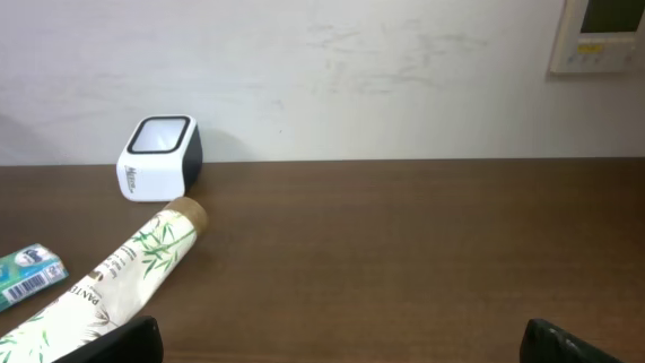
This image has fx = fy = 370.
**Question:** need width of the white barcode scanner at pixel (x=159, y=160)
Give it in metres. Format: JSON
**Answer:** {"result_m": 0.115}

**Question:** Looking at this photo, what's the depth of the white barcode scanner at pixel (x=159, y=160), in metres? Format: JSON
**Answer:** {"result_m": 0.491}

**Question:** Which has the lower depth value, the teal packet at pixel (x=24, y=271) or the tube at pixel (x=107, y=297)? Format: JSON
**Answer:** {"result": "tube"}

